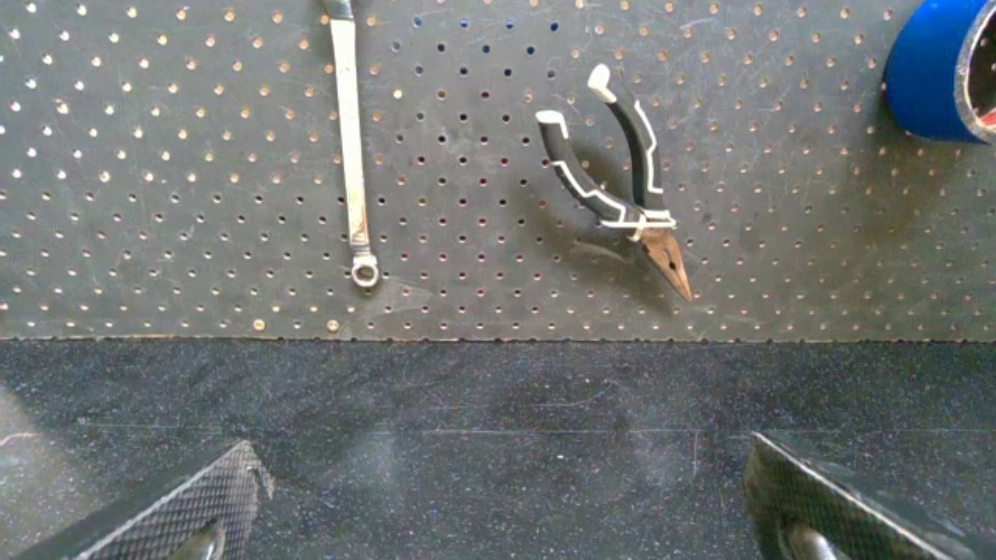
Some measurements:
whats the distance to the blue tape roll at pixel (928, 75) from the gripper fingers
Report lengths in centimetres. Number only.

33.9

Would you need to slide right to line up with the wrench at pixel (358, 204)? Write 1 for yes and 0 for no.

0

how far ahead along the gripper direction is the wrench at pixel (358, 204)
Report lengths in centimetres. Number only.

23.1

